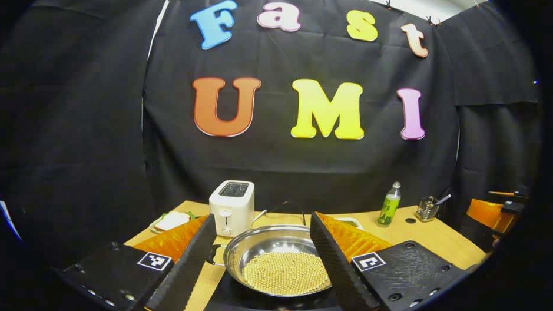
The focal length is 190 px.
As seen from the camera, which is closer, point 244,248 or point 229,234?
point 244,248

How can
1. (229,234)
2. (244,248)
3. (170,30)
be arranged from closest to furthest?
1. (244,248)
2. (229,234)
3. (170,30)

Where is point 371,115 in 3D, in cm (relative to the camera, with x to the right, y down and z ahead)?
(44.4, -20.1, 77.8)

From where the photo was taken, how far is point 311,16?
2.278ft

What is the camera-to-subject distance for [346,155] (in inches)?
31.42

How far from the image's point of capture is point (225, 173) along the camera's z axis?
796 mm

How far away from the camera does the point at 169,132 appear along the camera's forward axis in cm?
74.3

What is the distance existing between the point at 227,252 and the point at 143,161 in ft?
2.127

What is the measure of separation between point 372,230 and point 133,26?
4.808ft

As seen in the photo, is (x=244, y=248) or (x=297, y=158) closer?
(x=244, y=248)

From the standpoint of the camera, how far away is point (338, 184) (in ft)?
2.673

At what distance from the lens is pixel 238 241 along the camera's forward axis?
370mm

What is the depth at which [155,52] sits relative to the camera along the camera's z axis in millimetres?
676

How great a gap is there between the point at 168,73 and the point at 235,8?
0.526 meters

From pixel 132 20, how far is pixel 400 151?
153.3cm

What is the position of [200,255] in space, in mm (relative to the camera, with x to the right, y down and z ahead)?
(-48, 77, 100)

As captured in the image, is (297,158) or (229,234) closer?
(229,234)

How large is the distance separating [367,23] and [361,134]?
718 mm

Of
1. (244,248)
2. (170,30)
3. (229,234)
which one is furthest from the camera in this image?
(170,30)

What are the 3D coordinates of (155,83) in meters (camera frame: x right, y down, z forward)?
(-0.587, -0.380, 0.707)

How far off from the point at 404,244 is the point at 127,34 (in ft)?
3.619

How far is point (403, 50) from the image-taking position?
2.302ft

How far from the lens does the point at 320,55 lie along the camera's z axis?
2.437 feet
